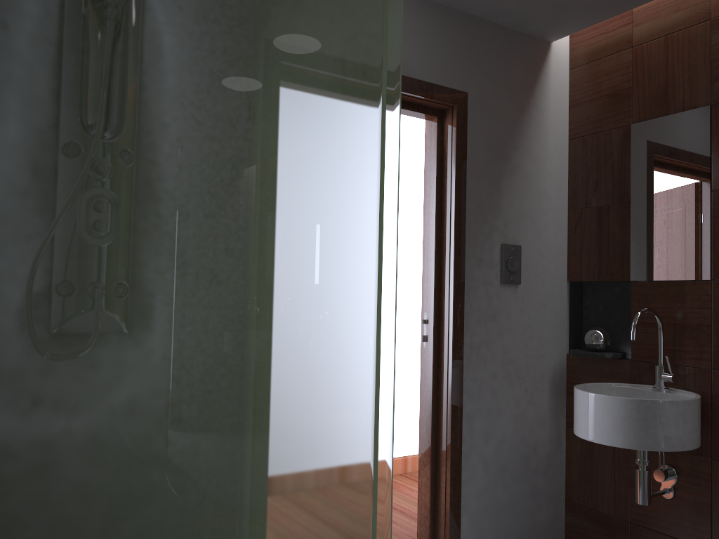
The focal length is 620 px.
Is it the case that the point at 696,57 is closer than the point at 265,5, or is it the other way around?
the point at 265,5

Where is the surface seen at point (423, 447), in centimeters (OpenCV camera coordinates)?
(25, 70, 246)

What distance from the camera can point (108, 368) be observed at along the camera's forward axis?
3.32ft

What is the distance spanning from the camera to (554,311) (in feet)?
8.89

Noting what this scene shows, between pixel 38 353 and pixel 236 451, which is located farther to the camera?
pixel 236 451

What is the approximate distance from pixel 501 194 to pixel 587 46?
80 centimetres

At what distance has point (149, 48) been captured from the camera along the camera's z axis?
106 cm

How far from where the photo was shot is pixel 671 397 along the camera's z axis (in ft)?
7.39

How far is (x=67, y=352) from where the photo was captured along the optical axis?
0.98 m

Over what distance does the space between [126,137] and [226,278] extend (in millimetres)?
292

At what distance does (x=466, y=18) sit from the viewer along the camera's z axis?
2.47 m

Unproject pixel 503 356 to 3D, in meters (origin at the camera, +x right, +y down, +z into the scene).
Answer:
(0.58, 0.35, 2.54)

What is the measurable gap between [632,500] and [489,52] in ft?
6.15

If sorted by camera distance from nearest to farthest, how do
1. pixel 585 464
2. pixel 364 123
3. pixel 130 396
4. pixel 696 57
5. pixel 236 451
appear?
pixel 130 396 → pixel 236 451 → pixel 364 123 → pixel 696 57 → pixel 585 464

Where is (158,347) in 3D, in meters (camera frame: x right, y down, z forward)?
(-0.34, 0.13, 1.06)

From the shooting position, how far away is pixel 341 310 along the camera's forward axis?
1.25m

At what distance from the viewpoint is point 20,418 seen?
0.94 metres

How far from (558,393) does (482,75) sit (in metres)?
1.39

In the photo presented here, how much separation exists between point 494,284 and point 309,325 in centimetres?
146

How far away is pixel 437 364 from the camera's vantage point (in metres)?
2.44

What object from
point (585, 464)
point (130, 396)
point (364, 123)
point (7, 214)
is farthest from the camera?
point (585, 464)

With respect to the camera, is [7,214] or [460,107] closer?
[7,214]

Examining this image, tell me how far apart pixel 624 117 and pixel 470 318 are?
1.05m
